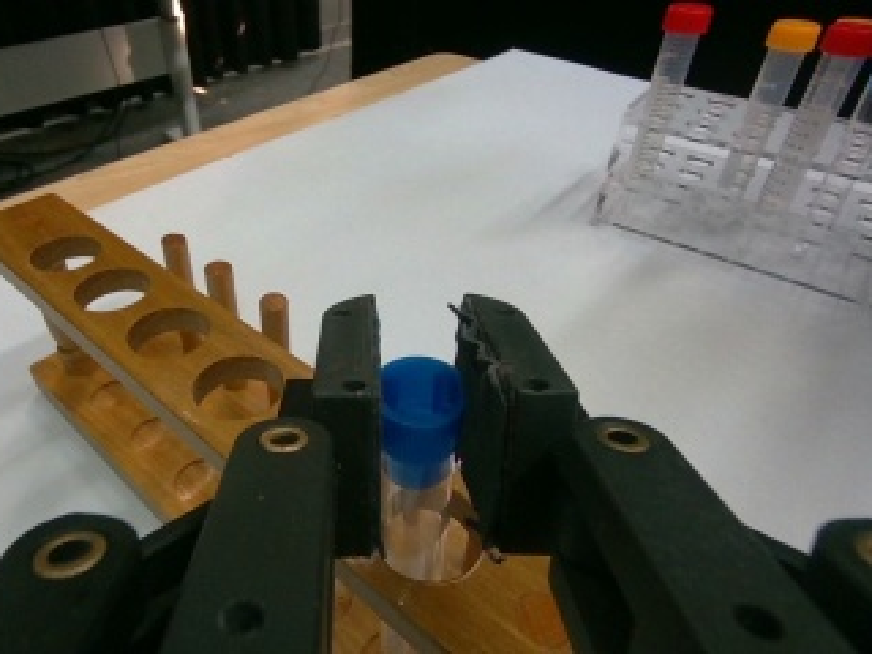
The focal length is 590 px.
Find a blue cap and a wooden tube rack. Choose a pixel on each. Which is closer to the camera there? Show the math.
Blue cap: at (421, 380), depth ~ 9.1 cm
Wooden tube rack: at (164, 374), depth ~ 15.3 cm
Comparison: 9.1 < 15.3
Closer: blue cap
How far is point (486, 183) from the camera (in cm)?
42.1
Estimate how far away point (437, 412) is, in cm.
9.0
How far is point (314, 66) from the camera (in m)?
2.536
